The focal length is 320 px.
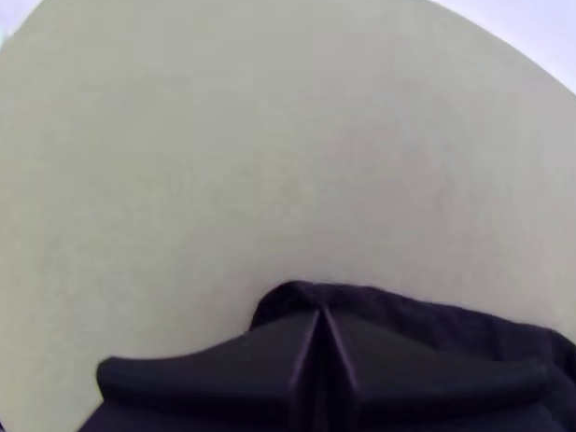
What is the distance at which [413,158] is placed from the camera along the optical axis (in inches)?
7.08

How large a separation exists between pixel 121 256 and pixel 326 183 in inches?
4.25

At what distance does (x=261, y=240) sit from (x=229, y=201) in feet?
0.08

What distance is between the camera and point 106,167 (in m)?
0.15

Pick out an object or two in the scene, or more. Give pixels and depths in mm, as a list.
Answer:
- bench (316,160): 168 mm

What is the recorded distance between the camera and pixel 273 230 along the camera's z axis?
15.3 cm

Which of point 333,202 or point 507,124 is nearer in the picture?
point 333,202

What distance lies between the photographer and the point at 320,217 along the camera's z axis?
0.521ft

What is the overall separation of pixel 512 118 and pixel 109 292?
30.7 centimetres

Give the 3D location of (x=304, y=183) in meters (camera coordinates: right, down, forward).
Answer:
(0.008, -0.017, 0.163)

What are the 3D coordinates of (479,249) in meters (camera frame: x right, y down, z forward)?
(0.116, 0.020, 0.171)

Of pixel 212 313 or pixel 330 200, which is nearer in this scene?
pixel 212 313

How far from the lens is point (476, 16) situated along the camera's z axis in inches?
10.14

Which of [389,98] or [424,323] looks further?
[389,98]

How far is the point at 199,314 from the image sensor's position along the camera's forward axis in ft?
0.45

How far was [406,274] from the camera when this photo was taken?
158mm

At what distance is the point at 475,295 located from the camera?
0.16 m

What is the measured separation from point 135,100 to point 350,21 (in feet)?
0.53
